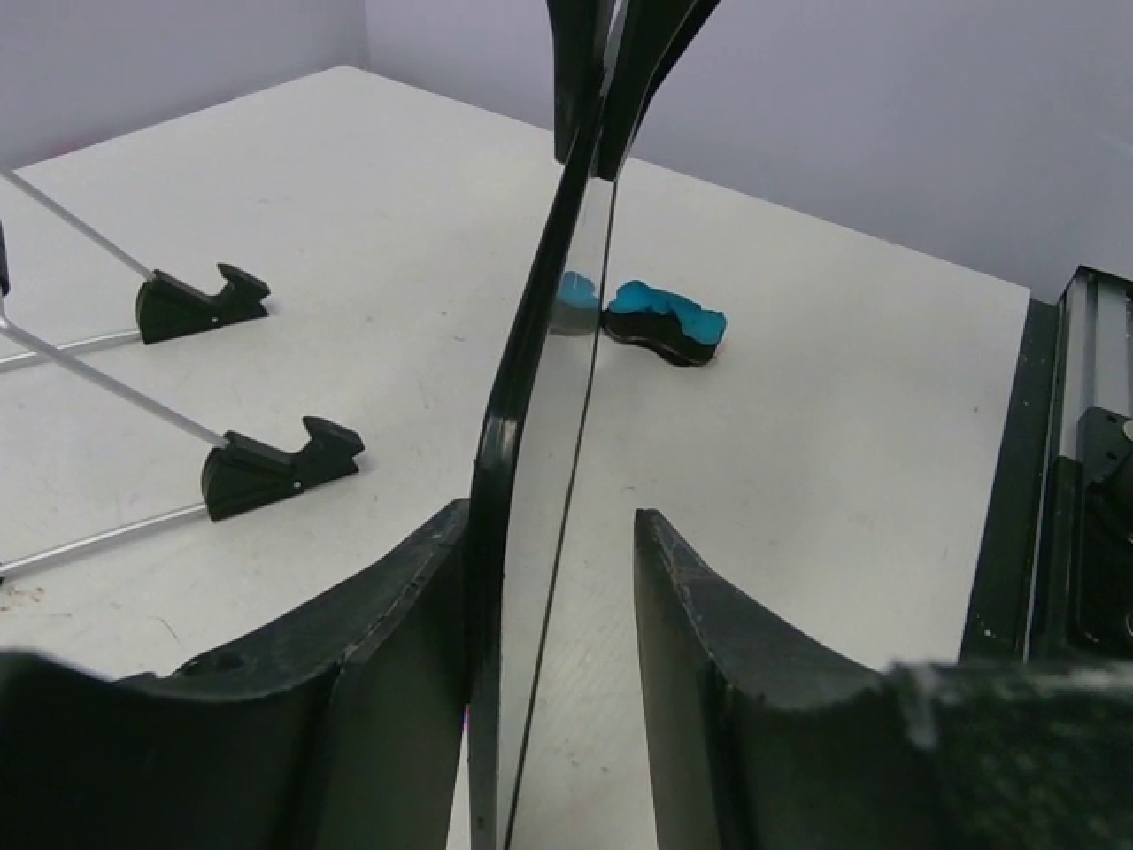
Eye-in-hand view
For the blue-and-black eraser at (x=655, y=319), the width is 4 cm.
Based on the photo, the length of the blue-and-black eraser at (x=655, y=319) is estimated at 7 cm.
